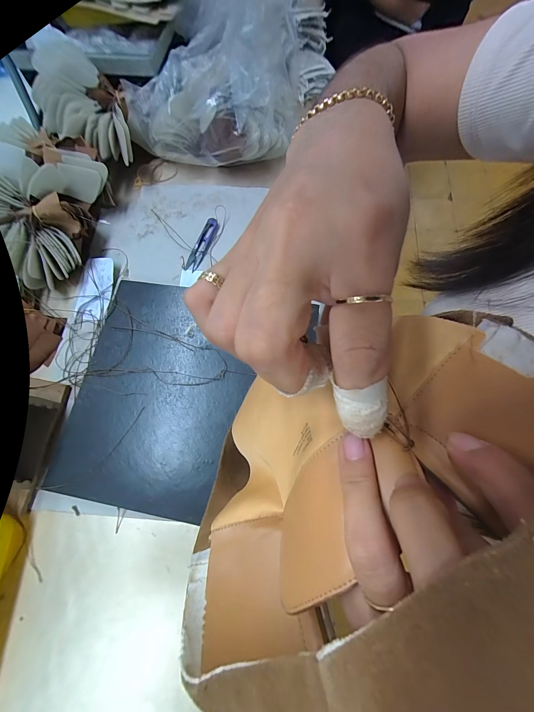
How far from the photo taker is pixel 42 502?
35.1 centimetres

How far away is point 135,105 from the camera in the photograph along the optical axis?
0.45m

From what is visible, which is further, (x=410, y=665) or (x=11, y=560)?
(x=11, y=560)

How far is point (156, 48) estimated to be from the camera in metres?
0.47

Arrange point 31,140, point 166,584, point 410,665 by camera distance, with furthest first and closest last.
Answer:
1. point 31,140
2. point 166,584
3. point 410,665

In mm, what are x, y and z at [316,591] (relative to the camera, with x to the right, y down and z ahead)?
(21, 100, 117)

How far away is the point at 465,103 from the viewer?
0.19m

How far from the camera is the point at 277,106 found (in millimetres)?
470

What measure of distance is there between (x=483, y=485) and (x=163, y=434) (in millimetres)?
336

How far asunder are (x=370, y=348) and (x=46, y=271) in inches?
20.22

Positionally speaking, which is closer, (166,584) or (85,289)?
(166,584)

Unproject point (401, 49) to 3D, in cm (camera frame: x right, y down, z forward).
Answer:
(10.7, -24.5, 22.0)

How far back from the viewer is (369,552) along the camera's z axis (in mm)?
95

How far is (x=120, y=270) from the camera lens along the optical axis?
0.45 m

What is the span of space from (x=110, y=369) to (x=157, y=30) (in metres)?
0.59

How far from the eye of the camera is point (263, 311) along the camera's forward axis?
7.7cm

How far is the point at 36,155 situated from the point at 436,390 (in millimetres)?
607

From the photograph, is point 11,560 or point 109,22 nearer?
point 11,560

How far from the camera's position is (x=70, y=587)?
0.33m

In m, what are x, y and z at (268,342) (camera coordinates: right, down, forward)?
(0.000, -0.004, 0.075)

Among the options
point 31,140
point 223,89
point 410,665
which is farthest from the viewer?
point 31,140

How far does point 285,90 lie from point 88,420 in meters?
0.63

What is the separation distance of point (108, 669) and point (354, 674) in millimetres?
405
